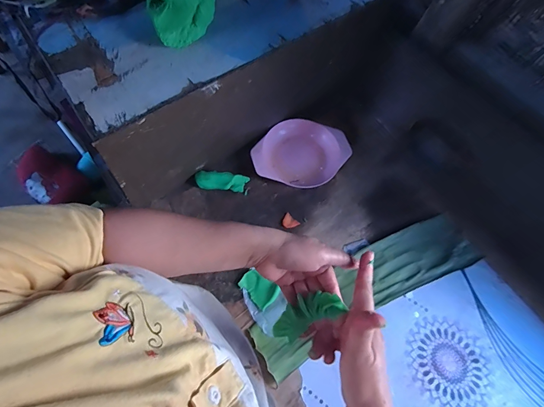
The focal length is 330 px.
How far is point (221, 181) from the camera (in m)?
0.603
